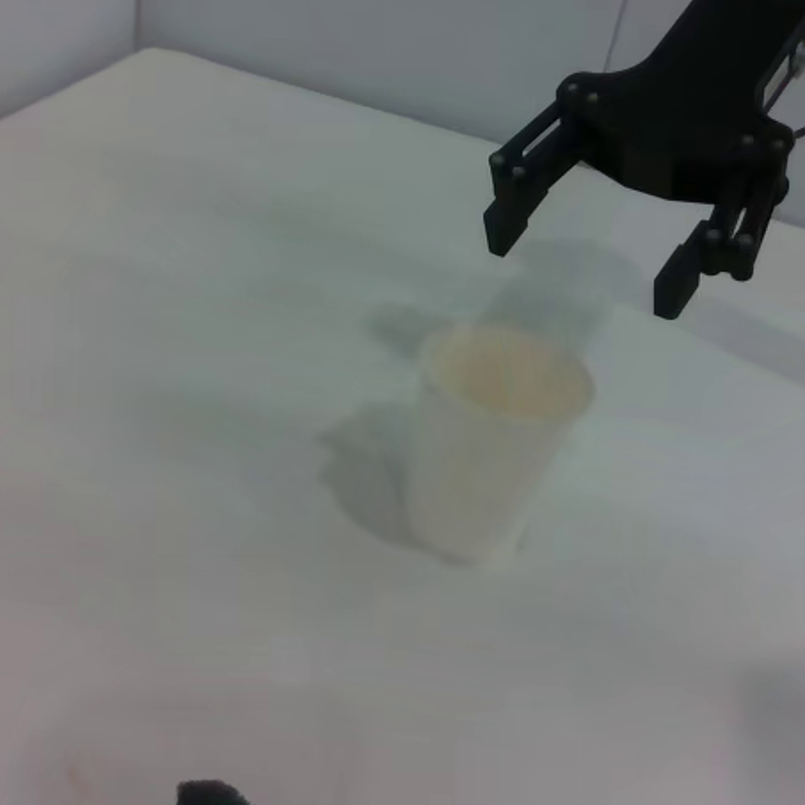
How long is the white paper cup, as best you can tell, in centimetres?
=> about 10.0 cm
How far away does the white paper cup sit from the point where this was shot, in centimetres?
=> about 46.0 cm
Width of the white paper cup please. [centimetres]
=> about 5.6 cm
